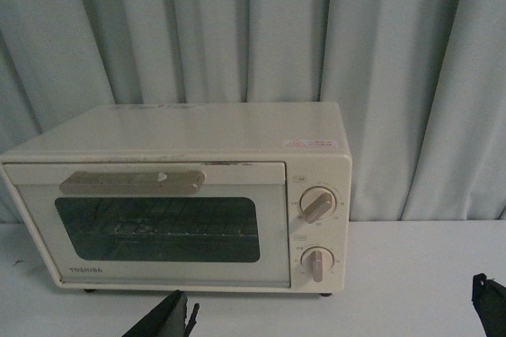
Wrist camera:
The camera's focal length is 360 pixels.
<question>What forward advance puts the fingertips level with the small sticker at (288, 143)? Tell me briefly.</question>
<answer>Approx. 25.8 centimeters.</answer>
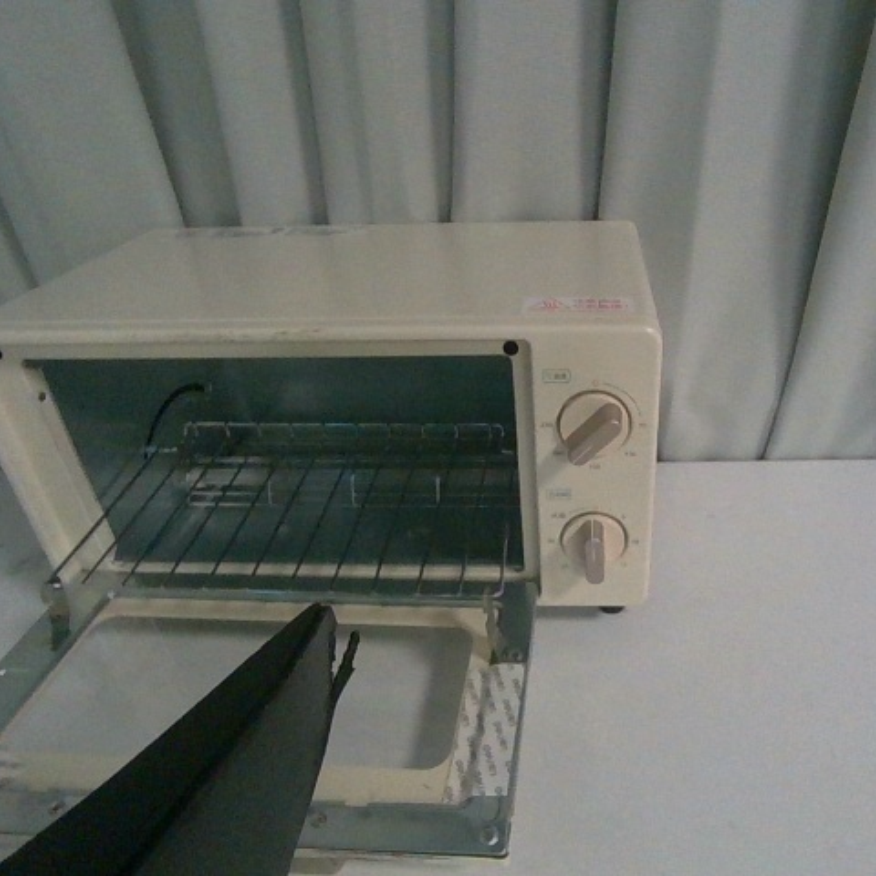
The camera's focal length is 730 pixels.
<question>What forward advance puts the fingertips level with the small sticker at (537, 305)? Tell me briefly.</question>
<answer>Approx. 26.2 centimeters.</answer>
